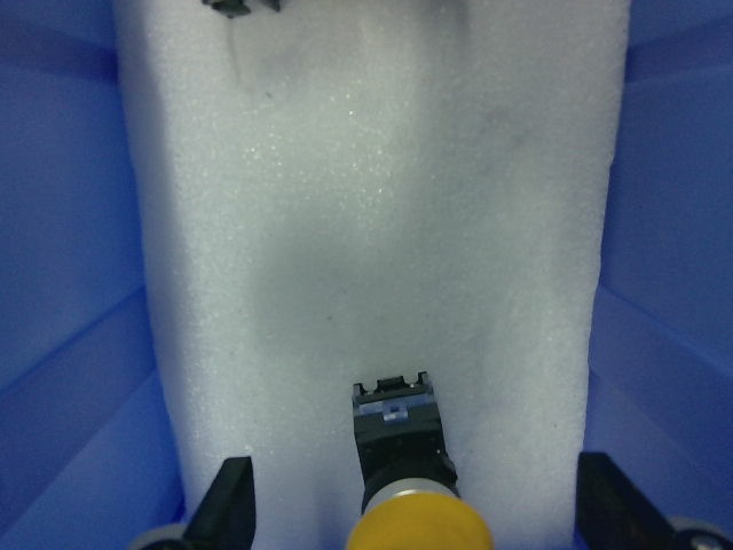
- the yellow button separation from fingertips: 1.0 in
